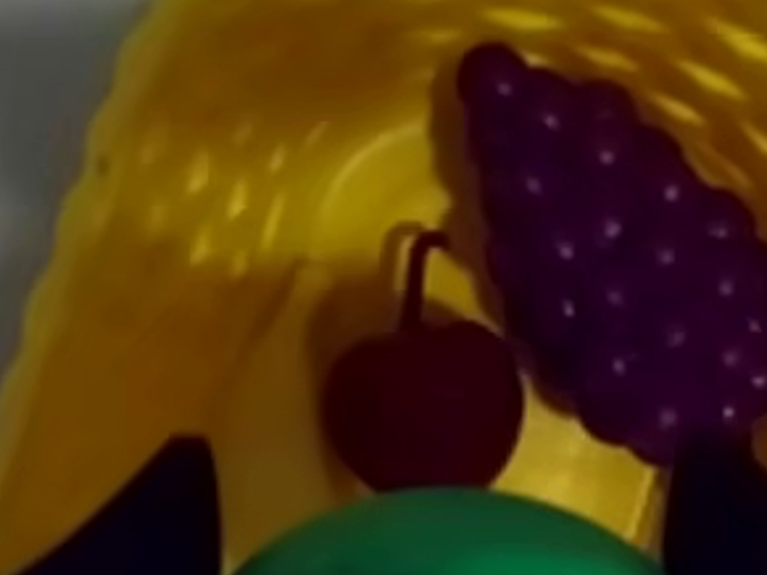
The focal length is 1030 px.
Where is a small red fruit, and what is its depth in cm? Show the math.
Position in the image: (423, 402)
Edge pixels: (371, 340), (519, 441)
Size in the image = √((519 − 371)² + (441 − 340)²) = 179 px
Real size ≈ 4.8 cm
Depth = focal length × real size / size in the image = 1030 × 4.8 / 179 = 27.6 cm
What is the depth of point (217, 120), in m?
0.238
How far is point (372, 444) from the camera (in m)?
0.259
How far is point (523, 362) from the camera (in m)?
0.270
